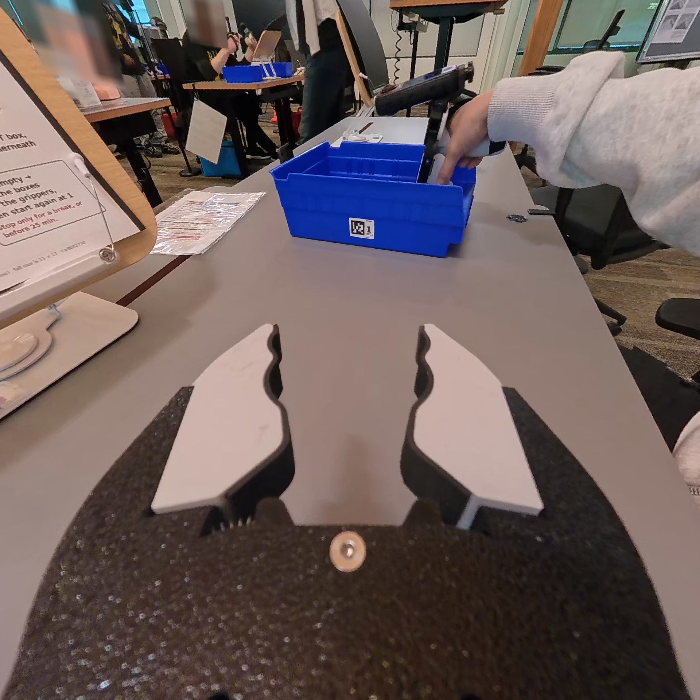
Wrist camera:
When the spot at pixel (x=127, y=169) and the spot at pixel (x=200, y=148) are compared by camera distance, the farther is the spot at pixel (x=127, y=169).
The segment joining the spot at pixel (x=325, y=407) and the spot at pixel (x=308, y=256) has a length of 0.283 m.
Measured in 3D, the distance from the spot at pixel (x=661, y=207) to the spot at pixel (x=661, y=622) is 0.459 m.
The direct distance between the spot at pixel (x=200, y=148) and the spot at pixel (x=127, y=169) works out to 1.510 m.
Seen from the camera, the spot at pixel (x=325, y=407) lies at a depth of 0.267 m.
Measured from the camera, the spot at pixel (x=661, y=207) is 0.328 m away.
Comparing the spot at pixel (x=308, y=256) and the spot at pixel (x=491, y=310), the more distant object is the spot at pixel (x=308, y=256).
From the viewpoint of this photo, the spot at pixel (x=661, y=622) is 0.045 m away.
